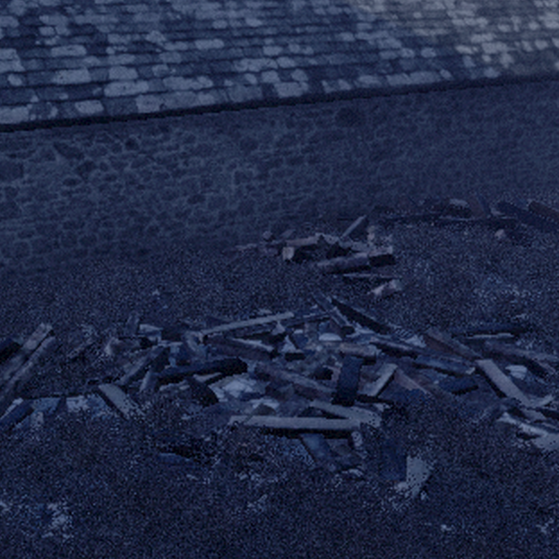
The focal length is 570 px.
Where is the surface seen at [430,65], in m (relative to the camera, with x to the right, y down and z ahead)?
(2.98, -4.17, 13.03)

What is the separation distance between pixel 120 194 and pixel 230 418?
567 centimetres

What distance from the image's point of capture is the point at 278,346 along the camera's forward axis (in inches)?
318

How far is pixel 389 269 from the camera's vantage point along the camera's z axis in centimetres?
1021

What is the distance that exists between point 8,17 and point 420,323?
27.5ft

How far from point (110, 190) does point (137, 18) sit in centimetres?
313

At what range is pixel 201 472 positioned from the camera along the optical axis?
4.87m

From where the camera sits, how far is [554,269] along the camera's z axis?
984 cm

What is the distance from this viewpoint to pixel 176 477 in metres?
4.90

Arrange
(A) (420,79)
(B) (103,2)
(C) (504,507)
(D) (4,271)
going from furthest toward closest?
(A) (420,79), (B) (103,2), (D) (4,271), (C) (504,507)

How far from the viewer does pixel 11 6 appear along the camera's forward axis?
10.2m

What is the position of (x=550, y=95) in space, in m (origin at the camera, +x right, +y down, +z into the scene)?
(6.06, -3.96, 14.71)

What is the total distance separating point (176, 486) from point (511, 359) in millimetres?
4693

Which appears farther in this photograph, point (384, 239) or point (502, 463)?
point (384, 239)

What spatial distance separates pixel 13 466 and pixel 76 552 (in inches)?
57.5

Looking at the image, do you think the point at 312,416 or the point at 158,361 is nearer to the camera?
the point at 312,416

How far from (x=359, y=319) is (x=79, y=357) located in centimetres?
404

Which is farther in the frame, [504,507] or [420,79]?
[420,79]

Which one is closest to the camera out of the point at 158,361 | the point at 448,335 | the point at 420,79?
the point at 158,361

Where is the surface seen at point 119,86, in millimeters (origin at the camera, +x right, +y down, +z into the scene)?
(-2747, -3125, 10135)

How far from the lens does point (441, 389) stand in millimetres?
6559

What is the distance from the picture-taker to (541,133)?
14961 mm

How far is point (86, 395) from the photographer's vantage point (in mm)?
6597
